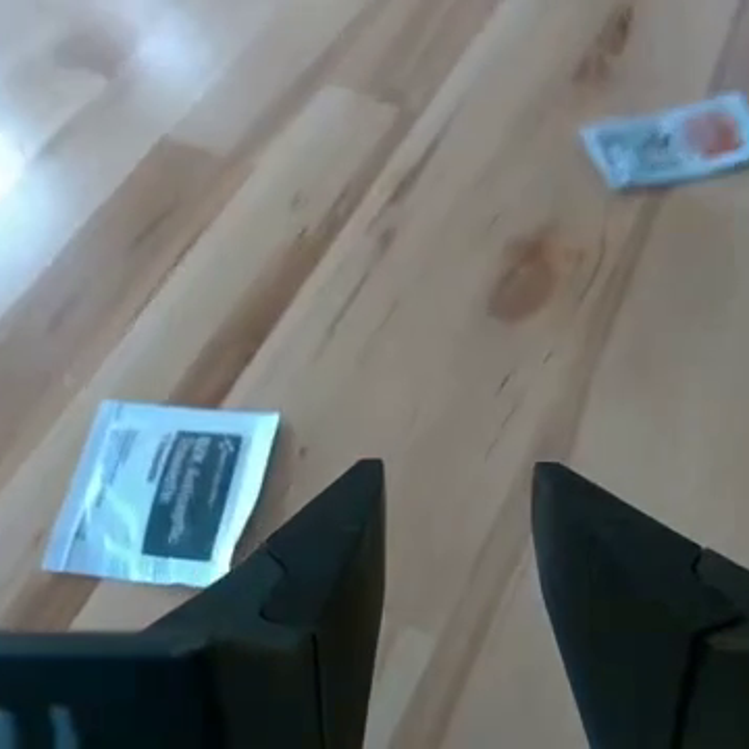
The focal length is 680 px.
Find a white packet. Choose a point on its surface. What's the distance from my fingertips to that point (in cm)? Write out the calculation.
Where the fingertips would meet: at (469, 497), depth ≈ 11.0 cm
White packet: at (173, 467), depth ≈ 19.5 cm
Ahead = object depth − fingertip depth = 19.5 − 11.0 = 8.5 cm
Right of the fingertips ≈ -7.8 cm
Down from the fingertips ≈ 0.6 cm
Distance = √(ahead² + right² + down²) = √(8.5² + (-7.8)² + 0.6²) = 11.6 cm
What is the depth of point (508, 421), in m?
0.196
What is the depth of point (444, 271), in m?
0.222
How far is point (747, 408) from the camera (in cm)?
19.2
